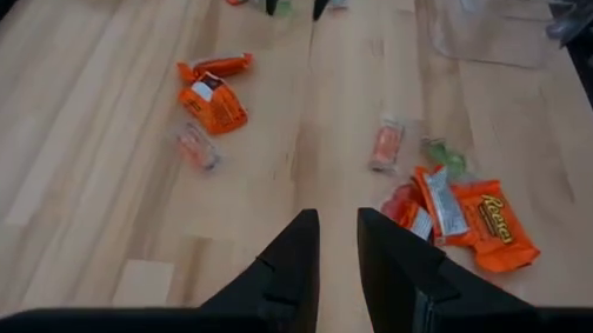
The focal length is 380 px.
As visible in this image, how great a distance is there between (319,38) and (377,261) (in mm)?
431

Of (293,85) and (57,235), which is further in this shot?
(293,85)

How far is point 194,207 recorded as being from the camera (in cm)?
35.1

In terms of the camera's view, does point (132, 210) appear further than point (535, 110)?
No

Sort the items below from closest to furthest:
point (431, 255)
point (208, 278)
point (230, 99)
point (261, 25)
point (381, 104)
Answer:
point (431, 255), point (208, 278), point (230, 99), point (381, 104), point (261, 25)

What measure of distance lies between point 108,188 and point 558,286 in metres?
0.41

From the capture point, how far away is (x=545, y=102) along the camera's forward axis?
0.44 metres

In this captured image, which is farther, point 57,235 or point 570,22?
point 570,22

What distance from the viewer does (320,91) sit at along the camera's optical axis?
1.411 feet

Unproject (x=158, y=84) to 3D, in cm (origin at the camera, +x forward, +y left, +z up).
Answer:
(42.5, 15.5, 9.2)

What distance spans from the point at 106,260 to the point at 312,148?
0.21 metres

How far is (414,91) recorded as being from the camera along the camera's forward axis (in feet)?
1.43

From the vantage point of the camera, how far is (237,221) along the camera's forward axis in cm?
34.6

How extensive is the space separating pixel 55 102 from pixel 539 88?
550mm

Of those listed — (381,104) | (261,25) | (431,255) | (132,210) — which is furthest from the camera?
(261,25)

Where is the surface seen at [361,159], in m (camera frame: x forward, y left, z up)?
(0.386, -0.066, 0.007)

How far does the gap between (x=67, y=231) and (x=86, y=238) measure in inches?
0.75

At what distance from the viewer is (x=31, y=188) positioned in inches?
13.90

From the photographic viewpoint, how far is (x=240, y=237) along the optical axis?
13.33 inches

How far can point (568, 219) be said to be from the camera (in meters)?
0.36

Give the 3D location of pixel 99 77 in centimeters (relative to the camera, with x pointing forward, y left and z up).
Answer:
(42.6, 22.2, 10.1)

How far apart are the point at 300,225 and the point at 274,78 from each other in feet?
1.19

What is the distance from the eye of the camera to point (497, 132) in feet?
1.35
